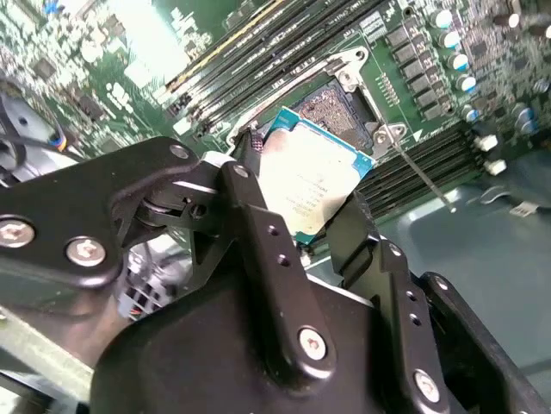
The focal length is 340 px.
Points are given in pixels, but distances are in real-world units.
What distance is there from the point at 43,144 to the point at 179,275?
0.544ft

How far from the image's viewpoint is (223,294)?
7.2 centimetres

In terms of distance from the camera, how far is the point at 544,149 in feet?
0.740

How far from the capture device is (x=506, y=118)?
218 millimetres

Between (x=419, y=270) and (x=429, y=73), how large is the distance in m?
0.122

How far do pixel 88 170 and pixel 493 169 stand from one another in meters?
0.230

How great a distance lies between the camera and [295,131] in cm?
14.2

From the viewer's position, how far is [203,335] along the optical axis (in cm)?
6.2

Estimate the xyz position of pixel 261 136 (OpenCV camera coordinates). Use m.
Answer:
(-0.006, -0.029, 0.147)

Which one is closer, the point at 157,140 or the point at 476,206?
the point at 157,140

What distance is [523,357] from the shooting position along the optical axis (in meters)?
0.154

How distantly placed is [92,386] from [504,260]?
0.690 ft

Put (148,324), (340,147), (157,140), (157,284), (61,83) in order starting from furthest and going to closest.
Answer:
(157,284), (61,83), (340,147), (157,140), (148,324)

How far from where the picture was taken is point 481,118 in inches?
8.56

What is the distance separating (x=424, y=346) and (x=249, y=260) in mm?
46

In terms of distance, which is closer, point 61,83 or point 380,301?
point 380,301

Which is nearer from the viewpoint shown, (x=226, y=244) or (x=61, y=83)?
(x=226, y=244)

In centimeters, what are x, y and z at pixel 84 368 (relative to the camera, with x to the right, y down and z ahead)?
(-3.2, 2.7, 5.6)

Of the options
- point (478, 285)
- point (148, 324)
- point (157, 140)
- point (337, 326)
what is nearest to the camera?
point (148, 324)

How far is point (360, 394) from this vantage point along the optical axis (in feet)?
0.221

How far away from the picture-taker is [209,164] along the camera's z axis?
120mm

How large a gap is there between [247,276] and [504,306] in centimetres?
16.0

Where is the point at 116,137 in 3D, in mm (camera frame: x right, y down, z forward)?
(-109, -46, 234)
